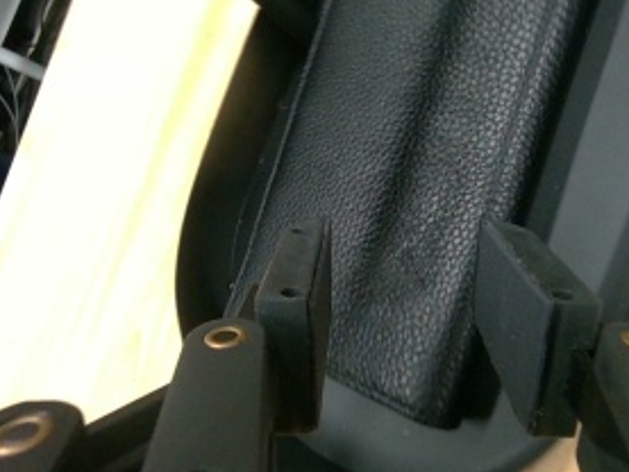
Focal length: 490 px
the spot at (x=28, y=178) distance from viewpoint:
0.330 m
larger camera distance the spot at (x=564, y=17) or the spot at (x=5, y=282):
The spot at (x=5, y=282)
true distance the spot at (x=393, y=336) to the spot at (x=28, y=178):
0.281 m
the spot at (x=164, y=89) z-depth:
0.270 m
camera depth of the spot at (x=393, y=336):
0.152 m
